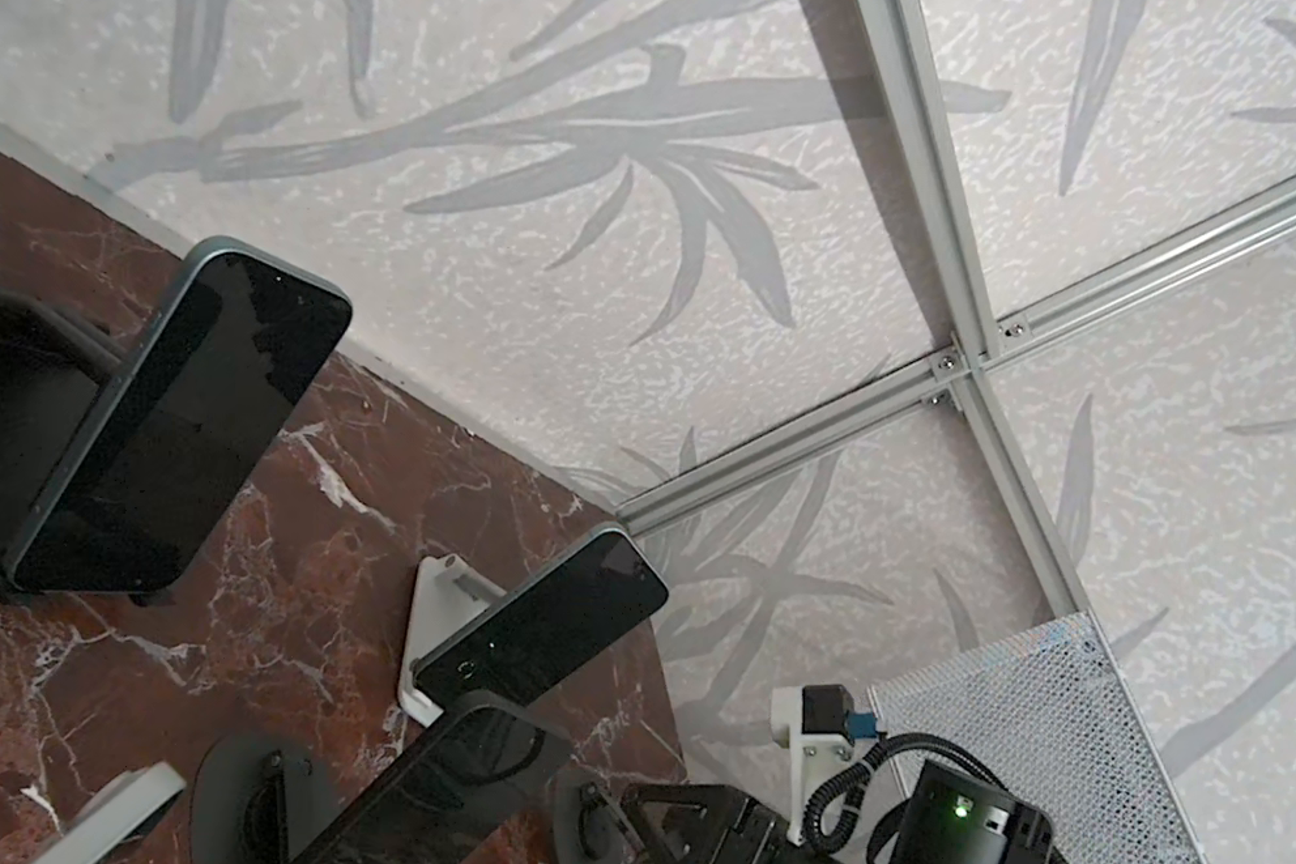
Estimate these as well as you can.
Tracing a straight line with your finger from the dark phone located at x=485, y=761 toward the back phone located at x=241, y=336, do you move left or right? left
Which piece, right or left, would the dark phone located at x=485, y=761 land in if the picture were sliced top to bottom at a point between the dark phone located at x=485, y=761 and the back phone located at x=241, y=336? right
